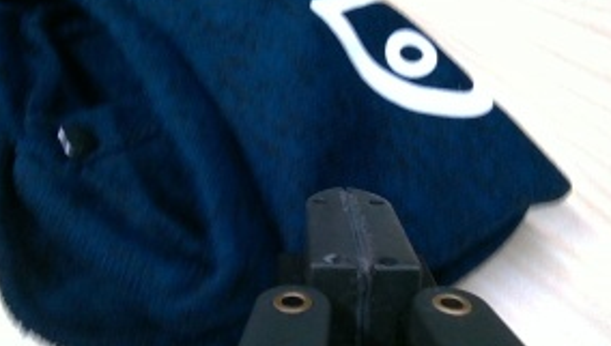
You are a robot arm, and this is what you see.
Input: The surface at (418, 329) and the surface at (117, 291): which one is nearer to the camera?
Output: the surface at (418, 329)
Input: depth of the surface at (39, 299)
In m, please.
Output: ~0.131 m
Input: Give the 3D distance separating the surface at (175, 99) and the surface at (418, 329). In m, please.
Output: ~0.092 m
